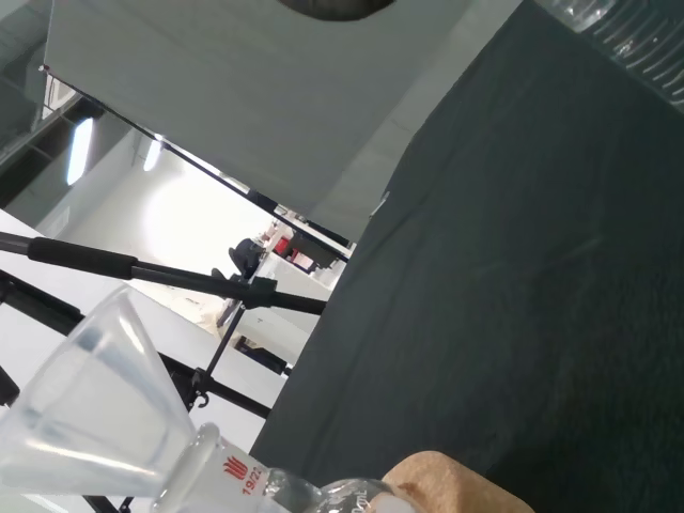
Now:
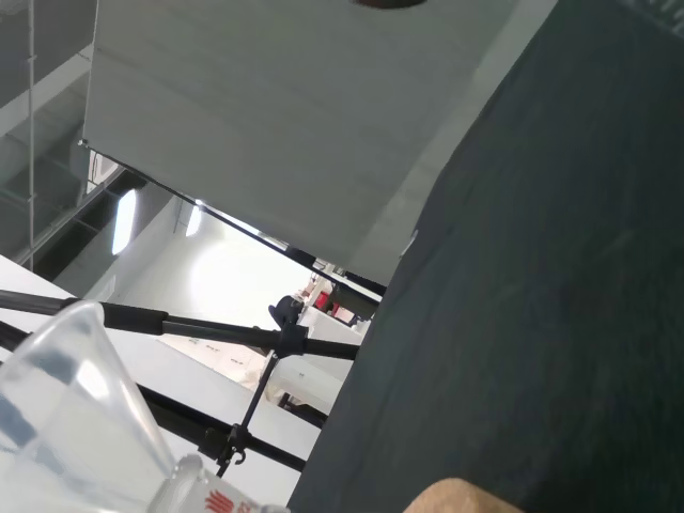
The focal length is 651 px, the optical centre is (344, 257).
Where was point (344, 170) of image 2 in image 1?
[315, 119]
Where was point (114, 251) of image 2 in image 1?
[69, 181]
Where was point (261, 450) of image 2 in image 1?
[221, 394]
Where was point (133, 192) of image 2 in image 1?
[90, 121]
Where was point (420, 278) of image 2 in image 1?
[391, 243]
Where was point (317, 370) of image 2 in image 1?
[278, 317]
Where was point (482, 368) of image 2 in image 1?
[453, 343]
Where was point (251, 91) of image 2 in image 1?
[224, 30]
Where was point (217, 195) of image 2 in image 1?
[183, 134]
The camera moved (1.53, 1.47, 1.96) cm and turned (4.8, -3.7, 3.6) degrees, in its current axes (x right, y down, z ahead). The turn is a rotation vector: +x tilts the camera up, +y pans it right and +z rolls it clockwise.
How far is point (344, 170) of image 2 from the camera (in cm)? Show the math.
In image 1: (315, 119)
Lens distortion: small
Corrected for the turn = (315, 119) rotated by (-4.8, 3.7, -3.6) degrees = (350, 176)
Shift in x = 350 − 344 = 6 px, too small to triangulate
Depth by eye ≈ 178.1 cm
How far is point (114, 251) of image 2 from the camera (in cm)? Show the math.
In image 1: (69, 181)
Lens distortion: small
Corrected for the turn = (69, 181) rotated by (-4.8, 3.7, -3.6) degrees = (116, 253)
Shift in x = 116 − 114 = 2 px, too small to triangulate
Depth by eye ≈ 524.9 cm
